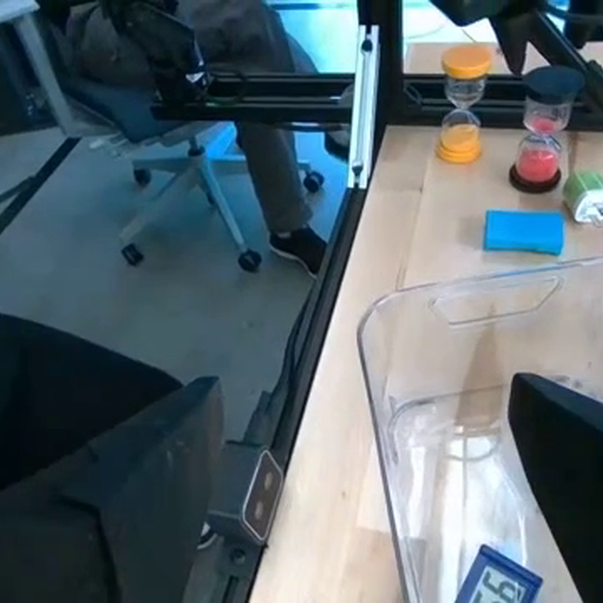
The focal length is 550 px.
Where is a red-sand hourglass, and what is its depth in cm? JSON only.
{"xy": [551, 82], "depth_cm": 43.4}
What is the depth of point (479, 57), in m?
0.473
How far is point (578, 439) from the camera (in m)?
0.083
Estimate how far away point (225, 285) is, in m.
1.633
